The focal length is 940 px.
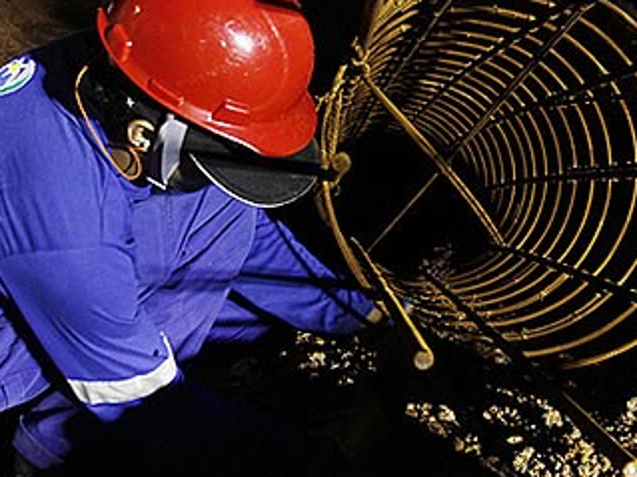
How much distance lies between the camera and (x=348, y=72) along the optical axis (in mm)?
3149

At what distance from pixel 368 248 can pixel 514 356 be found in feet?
7.19

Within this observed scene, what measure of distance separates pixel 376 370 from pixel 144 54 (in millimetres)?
1614

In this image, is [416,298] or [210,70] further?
[416,298]

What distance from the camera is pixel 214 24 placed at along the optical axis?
7.75 feet

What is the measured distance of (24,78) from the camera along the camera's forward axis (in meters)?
2.57

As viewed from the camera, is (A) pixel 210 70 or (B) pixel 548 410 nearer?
(A) pixel 210 70

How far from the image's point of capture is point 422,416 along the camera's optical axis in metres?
3.20

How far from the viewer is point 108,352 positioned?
245 centimetres

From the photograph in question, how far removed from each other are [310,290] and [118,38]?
1.39 meters

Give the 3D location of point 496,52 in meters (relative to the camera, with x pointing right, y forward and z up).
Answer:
(0.65, 3.49, 0.68)

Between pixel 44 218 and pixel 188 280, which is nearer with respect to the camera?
pixel 44 218

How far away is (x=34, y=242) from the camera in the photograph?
238 cm

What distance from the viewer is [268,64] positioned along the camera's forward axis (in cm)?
242

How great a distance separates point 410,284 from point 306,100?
2.00m

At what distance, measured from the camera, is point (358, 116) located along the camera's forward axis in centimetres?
495

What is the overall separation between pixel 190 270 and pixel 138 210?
0.50 metres

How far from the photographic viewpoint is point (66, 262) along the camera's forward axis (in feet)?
7.76

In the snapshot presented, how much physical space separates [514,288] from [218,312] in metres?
1.36

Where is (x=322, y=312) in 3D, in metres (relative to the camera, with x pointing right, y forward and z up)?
(0.01, 3.49, -0.27)

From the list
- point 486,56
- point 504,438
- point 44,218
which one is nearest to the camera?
point 44,218

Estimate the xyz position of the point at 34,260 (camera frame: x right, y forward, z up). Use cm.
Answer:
(-73, 239, -6)

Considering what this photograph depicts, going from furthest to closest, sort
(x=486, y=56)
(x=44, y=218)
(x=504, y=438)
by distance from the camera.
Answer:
(x=486, y=56) > (x=504, y=438) > (x=44, y=218)
